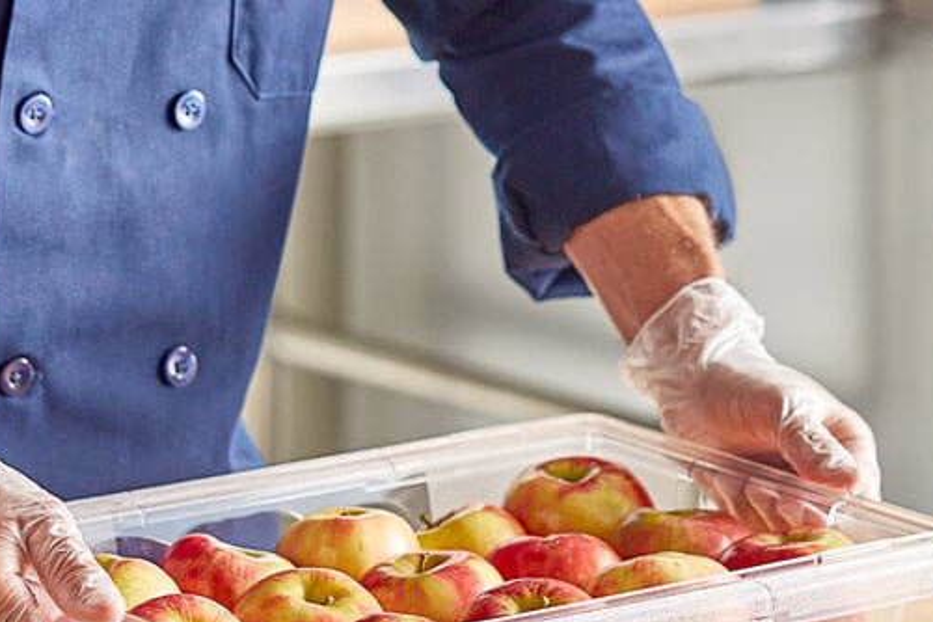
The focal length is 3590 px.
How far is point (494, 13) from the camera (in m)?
2.140
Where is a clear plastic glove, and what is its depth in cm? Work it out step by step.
Position in the image: (745, 401)
Edge pixels: (652, 317), (878, 496)
Apparent span = sqrt((878 - 652)^2 + (496 - 317)^2) = 288 px
Physical span ≈ 16.1 cm
Depth = focal length * physical span / apparent span = 3590 * 16.1 / 288 = 200.7 cm
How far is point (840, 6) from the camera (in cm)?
287.8
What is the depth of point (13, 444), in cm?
204.8
